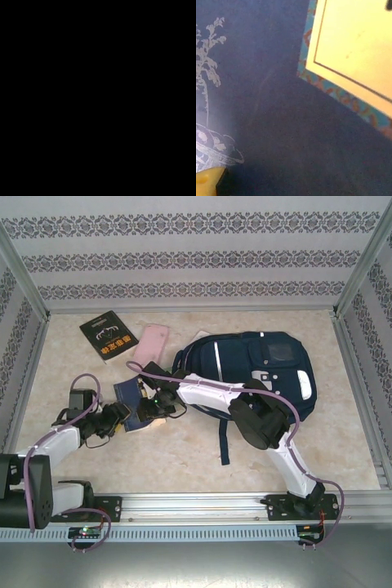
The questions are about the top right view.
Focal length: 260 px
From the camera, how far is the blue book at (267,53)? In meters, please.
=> 0.074m
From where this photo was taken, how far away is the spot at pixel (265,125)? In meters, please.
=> 0.078m
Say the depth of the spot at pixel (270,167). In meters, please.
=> 0.078m
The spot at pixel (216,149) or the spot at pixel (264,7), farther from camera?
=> the spot at pixel (216,149)
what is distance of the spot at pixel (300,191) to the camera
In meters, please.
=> 0.072m
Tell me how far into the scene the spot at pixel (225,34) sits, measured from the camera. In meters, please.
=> 0.081m
